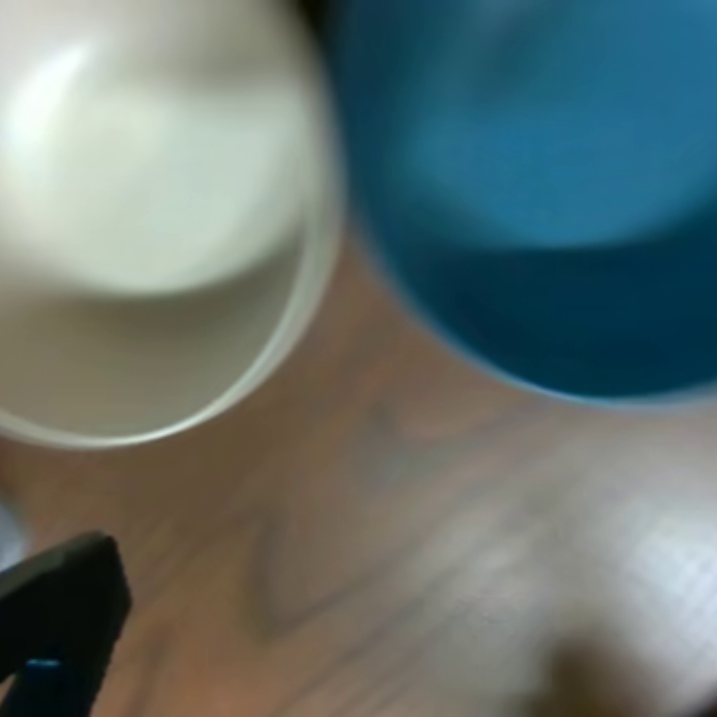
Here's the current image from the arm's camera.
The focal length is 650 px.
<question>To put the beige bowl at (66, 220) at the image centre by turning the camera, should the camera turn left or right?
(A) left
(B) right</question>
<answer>A</answer>
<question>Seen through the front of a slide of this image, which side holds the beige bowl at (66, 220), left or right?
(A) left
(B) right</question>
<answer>A</answer>
